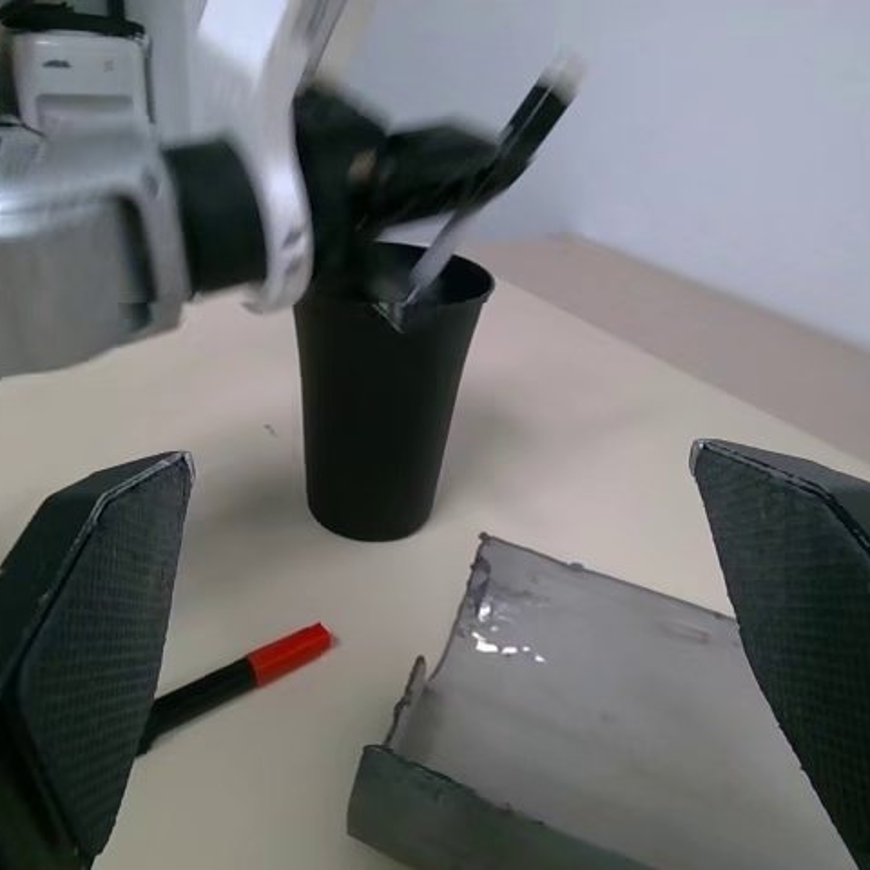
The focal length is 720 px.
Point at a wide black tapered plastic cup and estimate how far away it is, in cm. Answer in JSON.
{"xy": [381, 385], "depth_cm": 26.8}
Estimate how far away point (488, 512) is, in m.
0.340
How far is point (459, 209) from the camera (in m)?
0.241
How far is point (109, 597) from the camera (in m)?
0.073
